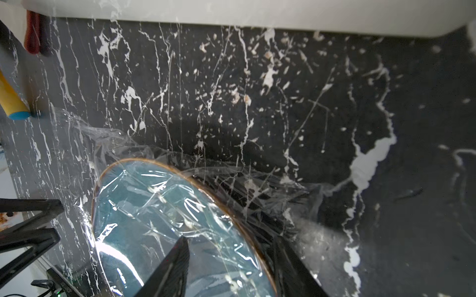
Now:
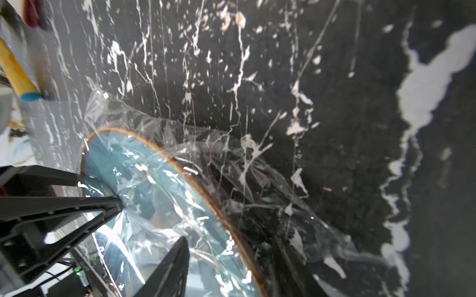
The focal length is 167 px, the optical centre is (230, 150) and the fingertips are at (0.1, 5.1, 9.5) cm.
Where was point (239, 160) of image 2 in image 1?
[243, 197]
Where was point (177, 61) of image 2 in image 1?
[192, 116]
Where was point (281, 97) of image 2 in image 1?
[276, 157]
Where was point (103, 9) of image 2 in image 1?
[121, 59]
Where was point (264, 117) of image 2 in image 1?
[263, 168]
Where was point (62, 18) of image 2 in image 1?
[72, 54]
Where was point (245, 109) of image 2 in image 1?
[248, 161]
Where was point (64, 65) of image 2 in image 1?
[67, 93]
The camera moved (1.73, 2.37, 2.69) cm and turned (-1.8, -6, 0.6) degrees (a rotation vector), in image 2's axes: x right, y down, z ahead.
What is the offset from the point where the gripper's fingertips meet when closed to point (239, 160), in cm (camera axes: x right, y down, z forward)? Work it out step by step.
Match in image 1: (243, 197)
Lens distortion: small, but non-square pixels can throw off triangulation
Depth by eye ≈ 9.7 cm
Right of the camera = (x - centre x) · depth / focal length = (239 - 230) · 9.7 / 167 = 0.5 cm
Down from the camera = (y - centre y) · depth / focal length = (160 - 150) · 9.7 / 167 = 0.6 cm
Offset = (right, down, depth) - fingertips = (0.5, 0.6, 9.7) - (0.1, 5.1, 9.5) = (0.4, -4.5, 0.2) cm
Between the fingers? no
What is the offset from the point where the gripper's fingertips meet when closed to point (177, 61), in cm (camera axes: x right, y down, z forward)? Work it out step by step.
Match in image 1: (192, 116)
Lens distortion: small
Without the rotation = (192, 116) rotated by (1.8, 6, -0.6) degrees = (209, 111)
Disparity in y = 111 - 61 = 50 px
Pixels from centre = 111 - 150 = -39 px
Depth = (focal length · move down - pixels from centre · move ahead) / disparity = (167 · 2.37 - (-39) · 2.69) / 50 = (395.79 - (-104.91)) / 50 = 500.7 / 50 = 10.0 cm
Right of the camera ≈ -3.2 cm
Down from the camera ≈ -5.0 cm
Offset = (right, down, depth) - fingertips = (-3.2, -5.0, 10.0) - (0.1, 5.1, 9.5) = (-3.3, -10.1, 0.5) cm
Between the fingers? no
